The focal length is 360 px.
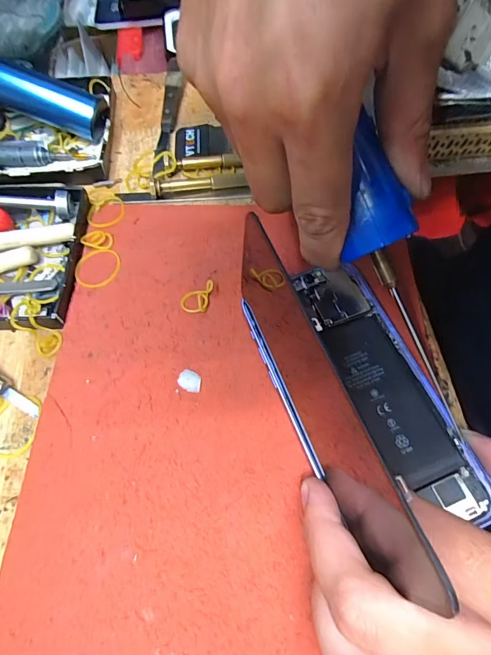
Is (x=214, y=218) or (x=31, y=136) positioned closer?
(x=214, y=218)

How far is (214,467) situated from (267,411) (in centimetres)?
3.8

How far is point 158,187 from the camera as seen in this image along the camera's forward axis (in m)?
0.25

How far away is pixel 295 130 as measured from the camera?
0.12 m

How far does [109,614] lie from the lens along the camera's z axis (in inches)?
5.87

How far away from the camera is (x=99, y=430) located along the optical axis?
7.14 inches

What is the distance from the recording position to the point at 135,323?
20.8 cm

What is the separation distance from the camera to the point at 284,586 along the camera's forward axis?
0.506 ft

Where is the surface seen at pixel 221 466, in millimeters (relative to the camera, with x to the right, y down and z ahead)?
(-11, 67, 175)

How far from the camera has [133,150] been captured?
278 mm

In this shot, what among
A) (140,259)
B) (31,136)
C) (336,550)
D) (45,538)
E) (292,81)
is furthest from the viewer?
(31,136)

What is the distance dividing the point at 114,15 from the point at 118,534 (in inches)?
19.60

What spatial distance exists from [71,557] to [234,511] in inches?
2.87

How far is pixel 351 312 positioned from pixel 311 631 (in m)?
0.15

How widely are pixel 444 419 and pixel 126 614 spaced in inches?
6.53

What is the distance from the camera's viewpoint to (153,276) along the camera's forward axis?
221 millimetres

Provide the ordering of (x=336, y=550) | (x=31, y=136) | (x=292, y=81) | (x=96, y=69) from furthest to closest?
(x=96, y=69), (x=31, y=136), (x=336, y=550), (x=292, y=81)

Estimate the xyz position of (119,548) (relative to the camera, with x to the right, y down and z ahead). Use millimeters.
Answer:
(-55, 97, 159)

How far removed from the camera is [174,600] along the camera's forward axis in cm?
15.1

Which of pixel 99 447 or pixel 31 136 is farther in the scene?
pixel 31 136

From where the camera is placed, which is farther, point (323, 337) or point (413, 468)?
point (323, 337)

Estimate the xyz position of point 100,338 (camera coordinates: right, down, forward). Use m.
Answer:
(-0.081, 0.006, 0.203)

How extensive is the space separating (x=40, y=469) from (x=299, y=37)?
20.0cm
